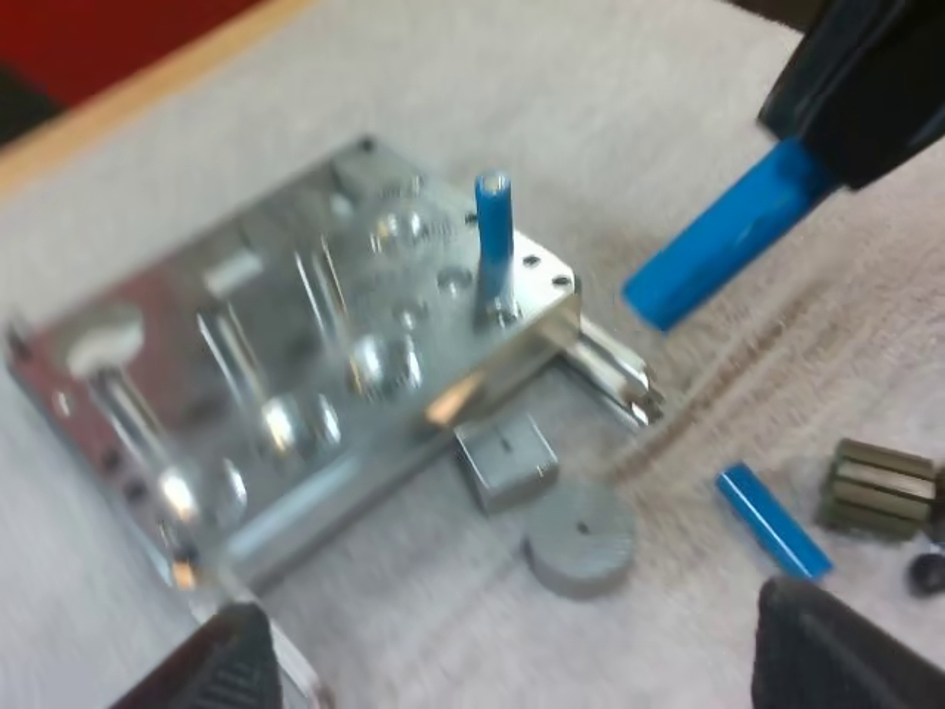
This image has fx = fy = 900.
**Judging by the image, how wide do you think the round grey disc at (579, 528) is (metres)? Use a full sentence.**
The estimated width of the round grey disc at (579, 528) is 0.048 metres.

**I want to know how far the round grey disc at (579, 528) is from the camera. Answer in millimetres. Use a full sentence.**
The camera is separated from the round grey disc at (579, 528) by 410 millimetres.

